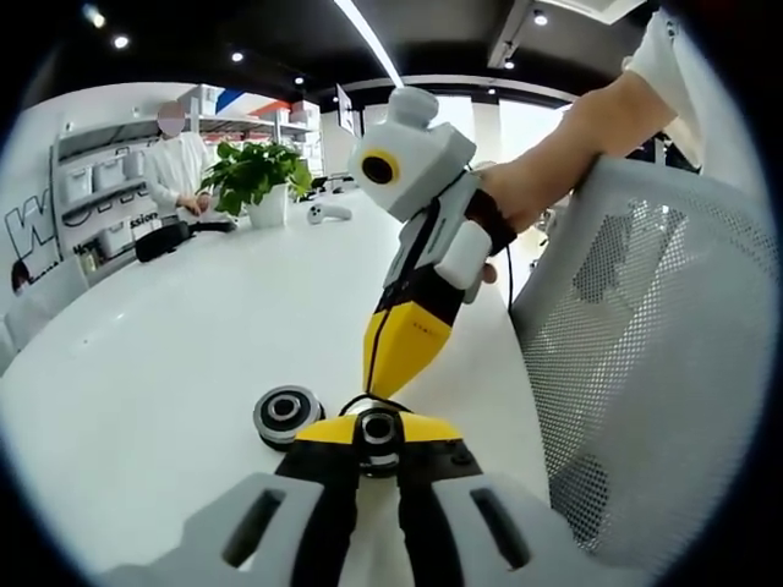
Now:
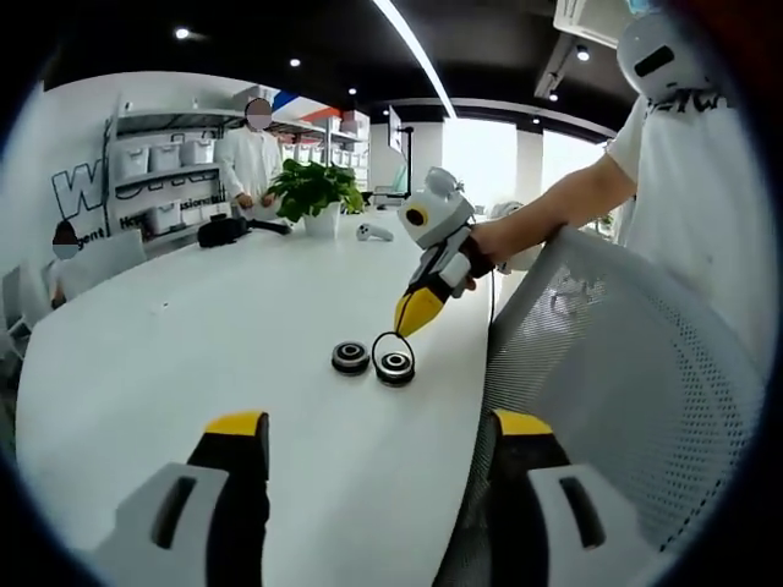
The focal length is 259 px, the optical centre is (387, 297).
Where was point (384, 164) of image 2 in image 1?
[338, 149]
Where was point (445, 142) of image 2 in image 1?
hidden
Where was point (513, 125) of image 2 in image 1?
[468, 98]
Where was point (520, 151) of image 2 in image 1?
[477, 123]
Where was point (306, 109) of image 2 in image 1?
[253, 105]
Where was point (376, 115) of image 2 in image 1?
[326, 103]
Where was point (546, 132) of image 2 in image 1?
[502, 102]
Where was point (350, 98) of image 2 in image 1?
[297, 88]
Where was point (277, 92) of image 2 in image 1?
[221, 90]
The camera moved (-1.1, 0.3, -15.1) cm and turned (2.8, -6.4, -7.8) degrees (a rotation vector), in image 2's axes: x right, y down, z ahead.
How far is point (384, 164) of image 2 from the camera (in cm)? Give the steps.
Same point in image 1: (338, 149)
Lens distortion: too large to triangulate
Depth ≈ 524.1 cm
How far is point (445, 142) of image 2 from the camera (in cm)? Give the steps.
Same point in image 1: hidden, so can't triangulate
Depth ≈ 478.9 cm
